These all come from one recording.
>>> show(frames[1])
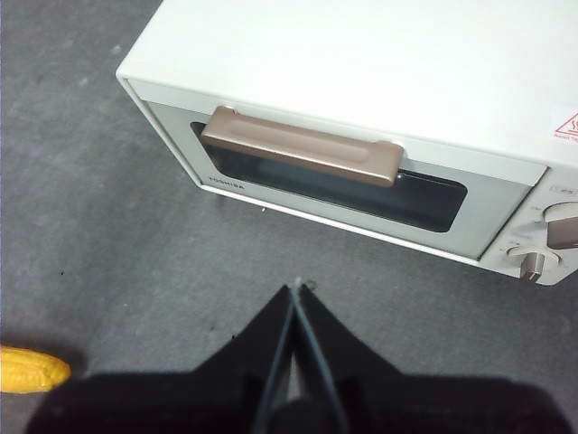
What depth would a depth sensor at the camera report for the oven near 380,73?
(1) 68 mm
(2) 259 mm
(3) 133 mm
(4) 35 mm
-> (2)
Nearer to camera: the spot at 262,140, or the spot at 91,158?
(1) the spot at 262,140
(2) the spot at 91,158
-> (1)
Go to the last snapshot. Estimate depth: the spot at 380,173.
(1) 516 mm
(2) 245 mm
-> (2)
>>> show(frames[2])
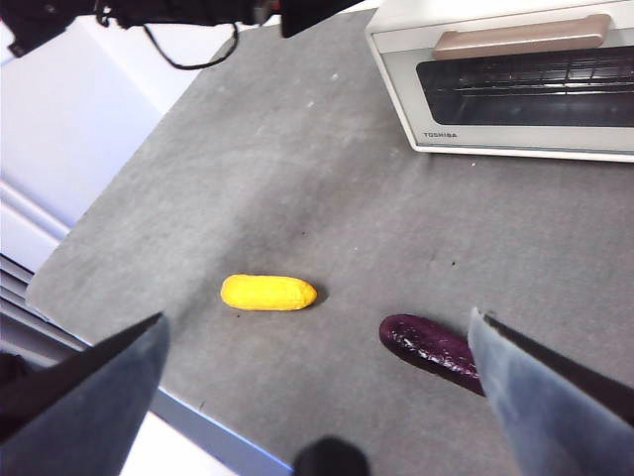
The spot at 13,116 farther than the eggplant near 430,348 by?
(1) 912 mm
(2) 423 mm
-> (1)
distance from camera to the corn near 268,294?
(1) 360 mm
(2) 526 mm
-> (2)
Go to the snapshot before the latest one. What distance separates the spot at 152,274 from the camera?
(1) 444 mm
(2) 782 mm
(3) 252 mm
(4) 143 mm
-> (1)
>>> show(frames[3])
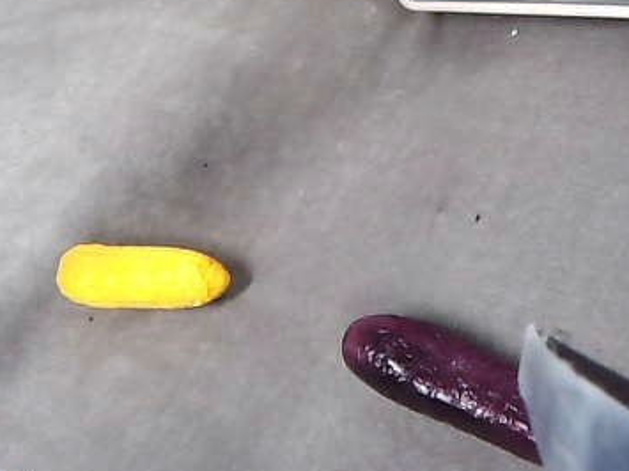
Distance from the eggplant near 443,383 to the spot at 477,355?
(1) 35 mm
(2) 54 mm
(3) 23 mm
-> (3)
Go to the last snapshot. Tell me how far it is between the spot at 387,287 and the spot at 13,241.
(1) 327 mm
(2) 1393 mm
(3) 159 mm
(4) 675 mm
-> (1)
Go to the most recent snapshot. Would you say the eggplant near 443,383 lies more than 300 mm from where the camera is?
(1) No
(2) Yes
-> (2)
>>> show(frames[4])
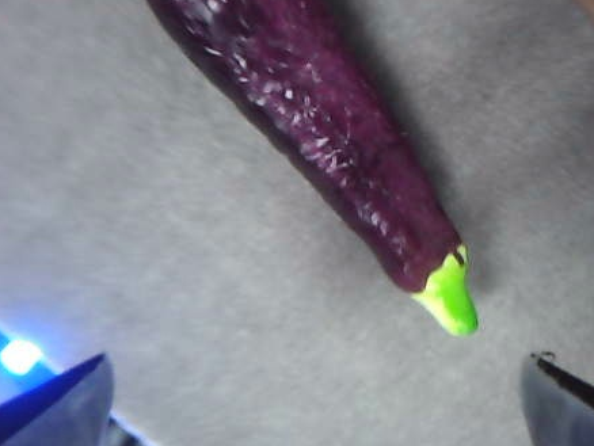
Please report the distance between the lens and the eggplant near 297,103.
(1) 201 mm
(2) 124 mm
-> (1)
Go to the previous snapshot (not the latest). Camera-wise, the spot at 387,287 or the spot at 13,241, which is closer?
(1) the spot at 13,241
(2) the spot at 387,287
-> (2)
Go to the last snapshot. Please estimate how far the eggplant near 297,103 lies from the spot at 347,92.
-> 17 mm
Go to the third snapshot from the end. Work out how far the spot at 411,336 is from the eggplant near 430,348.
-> 20 mm
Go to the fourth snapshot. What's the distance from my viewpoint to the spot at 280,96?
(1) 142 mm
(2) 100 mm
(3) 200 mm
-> (3)
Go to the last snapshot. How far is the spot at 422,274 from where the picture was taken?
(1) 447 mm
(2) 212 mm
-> (2)
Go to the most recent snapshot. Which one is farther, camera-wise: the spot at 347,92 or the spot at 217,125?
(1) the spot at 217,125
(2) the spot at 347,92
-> (1)
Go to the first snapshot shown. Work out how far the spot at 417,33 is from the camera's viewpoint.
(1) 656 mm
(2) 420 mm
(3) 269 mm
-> (3)
